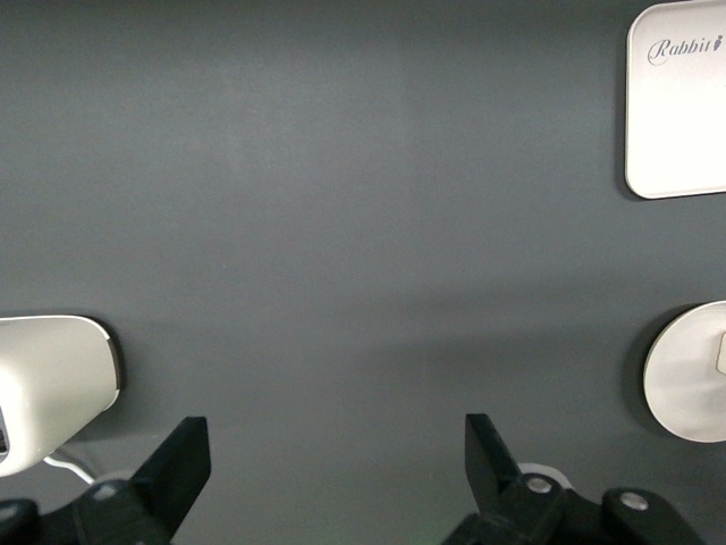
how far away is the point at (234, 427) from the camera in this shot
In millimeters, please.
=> 604 millimeters
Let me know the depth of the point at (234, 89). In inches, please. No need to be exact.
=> 21 inches
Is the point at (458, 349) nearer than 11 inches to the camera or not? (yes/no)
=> No
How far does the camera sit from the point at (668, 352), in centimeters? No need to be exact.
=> 58 centimeters
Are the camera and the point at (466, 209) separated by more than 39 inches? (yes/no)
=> No
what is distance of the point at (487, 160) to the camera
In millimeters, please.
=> 540 millimeters
